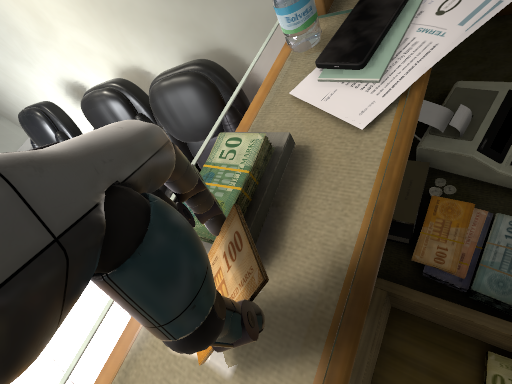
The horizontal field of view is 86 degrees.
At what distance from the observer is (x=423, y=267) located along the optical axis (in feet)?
1.713

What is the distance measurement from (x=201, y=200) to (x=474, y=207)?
0.572 metres

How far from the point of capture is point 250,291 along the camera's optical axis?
18.2cm

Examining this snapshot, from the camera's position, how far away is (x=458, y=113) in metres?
0.540

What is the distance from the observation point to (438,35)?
14.58 inches

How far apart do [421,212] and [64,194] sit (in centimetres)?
63.9

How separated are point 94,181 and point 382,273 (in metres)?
0.574

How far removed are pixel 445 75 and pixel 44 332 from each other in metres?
0.924

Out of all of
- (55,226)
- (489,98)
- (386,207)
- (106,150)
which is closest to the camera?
(55,226)

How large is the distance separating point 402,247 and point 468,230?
0.373ft

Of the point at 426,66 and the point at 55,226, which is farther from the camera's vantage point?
the point at 426,66

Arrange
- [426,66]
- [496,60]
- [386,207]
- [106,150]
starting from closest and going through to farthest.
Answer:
[106,150] → [386,207] → [426,66] → [496,60]

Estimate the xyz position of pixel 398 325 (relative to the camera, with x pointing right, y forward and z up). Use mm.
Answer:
(250, 485, -234)

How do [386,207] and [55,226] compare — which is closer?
[55,226]

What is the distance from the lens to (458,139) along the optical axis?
54.2 cm

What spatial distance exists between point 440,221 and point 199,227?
18.34 inches

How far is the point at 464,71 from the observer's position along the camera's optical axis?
709 mm

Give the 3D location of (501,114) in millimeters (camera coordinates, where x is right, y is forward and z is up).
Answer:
(475, 534, 150)

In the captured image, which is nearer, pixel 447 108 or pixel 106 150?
pixel 106 150

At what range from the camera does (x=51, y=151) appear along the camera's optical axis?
82mm

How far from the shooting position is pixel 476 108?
1.825 ft

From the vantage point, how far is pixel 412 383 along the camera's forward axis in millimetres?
438

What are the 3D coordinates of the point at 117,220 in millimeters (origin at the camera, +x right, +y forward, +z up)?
(-43, 86, -9)
